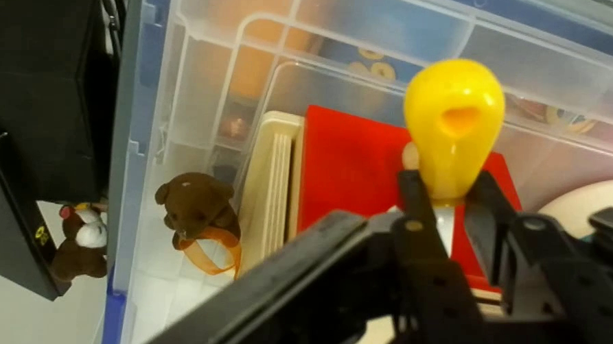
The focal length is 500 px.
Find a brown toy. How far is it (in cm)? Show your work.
Pixel: (79, 259)
Opposite edges: (78, 208), (78, 275)
Apparent size = 275 − 208 = 67 px
True size ≈ 6.3 cm
Depth = focal length × true size / apparent size = 500 × 6.3 / 67 = 47.0 cm
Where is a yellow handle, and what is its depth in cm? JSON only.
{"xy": [454, 98], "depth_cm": 14.0}
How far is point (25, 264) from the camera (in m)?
0.470
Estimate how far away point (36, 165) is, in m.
0.401
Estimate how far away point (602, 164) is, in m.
0.314
